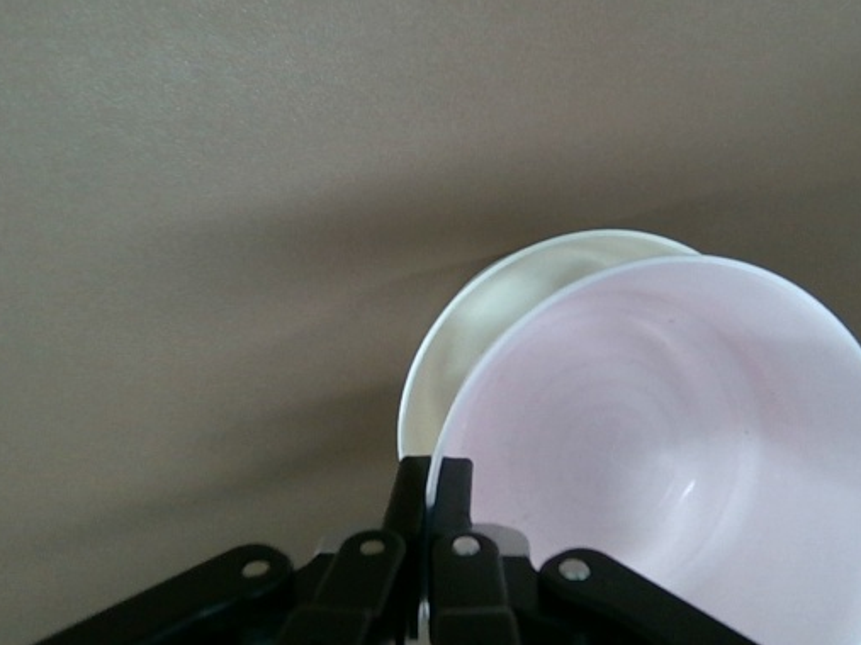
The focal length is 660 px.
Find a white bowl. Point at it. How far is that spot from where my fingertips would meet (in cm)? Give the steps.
Where the fingertips would meet: at (434, 497), depth ≈ 16.4 cm
White bowl: at (510, 287), depth ≈ 19.7 cm
Ahead = object depth - fingertip depth = 19.7 - 16.4 = 3.3 cm
Right of the fingertips ≈ 2.1 cm
Down from the fingertips ≈ -5.0 cm
Distance = √(ahead² + right² + down²) = √(3.3² + 2.1² + (-5.0)²) = 6.3 cm
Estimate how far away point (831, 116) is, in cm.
23.6
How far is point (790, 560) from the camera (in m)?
0.176
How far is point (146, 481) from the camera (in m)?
0.217
